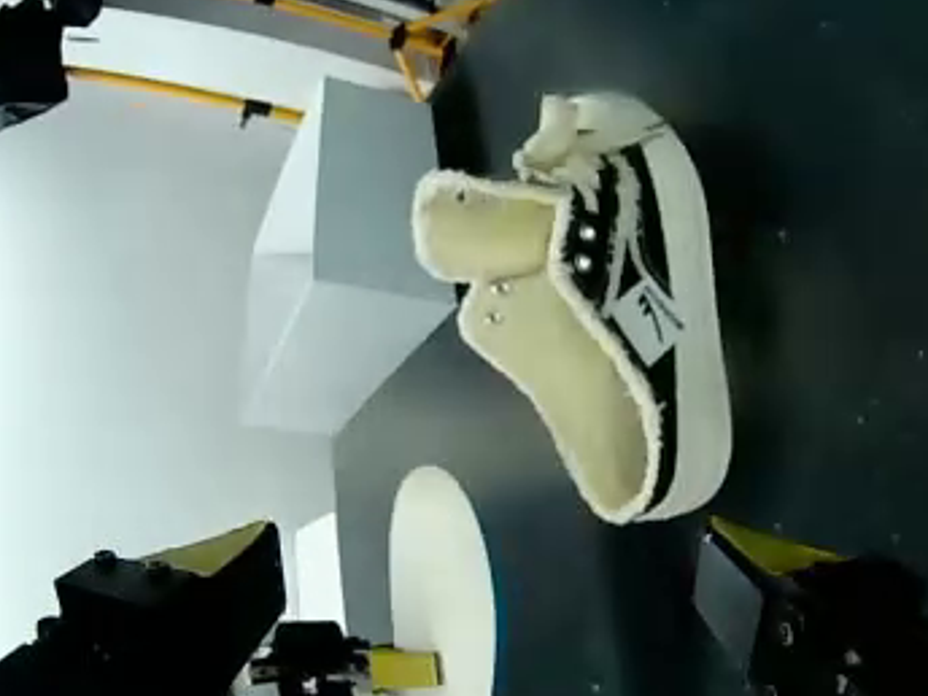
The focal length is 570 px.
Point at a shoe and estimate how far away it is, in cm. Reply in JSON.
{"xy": [584, 260], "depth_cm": 25.4}
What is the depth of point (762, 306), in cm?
26.3
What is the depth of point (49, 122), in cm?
149.6
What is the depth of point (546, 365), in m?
0.302
